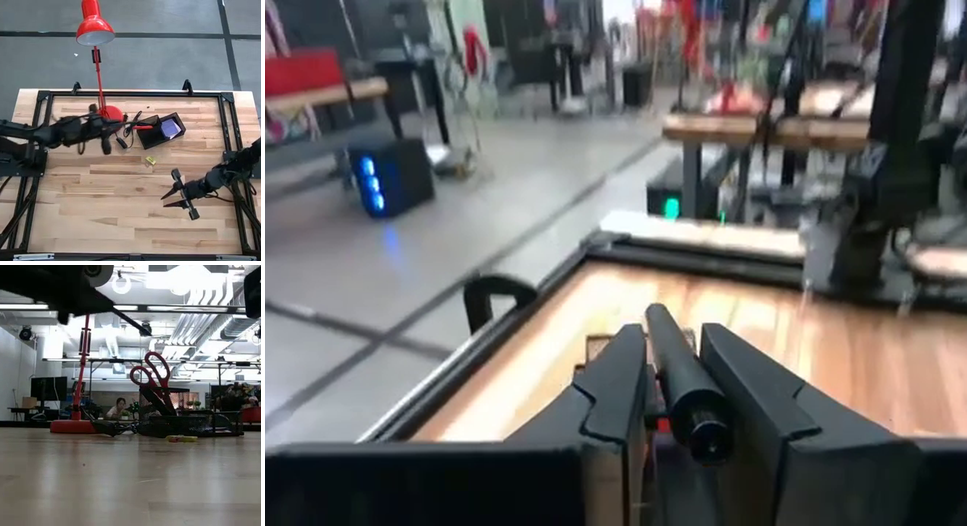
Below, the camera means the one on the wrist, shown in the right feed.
* **the spot at 891,97 distance from viewpoint:** 1.5 feet
* **the spot at 926,339 depth from viewpoint:** 1.6 feet
* **further back: the spot at 665,133 or the spot at 595,110:** the spot at 595,110
* **Distance (the spot at 665,133, the spot at 891,97):** 3.7 feet
* **the spot at 623,133/the spot at 389,108 farther from lens:** the spot at 623,133
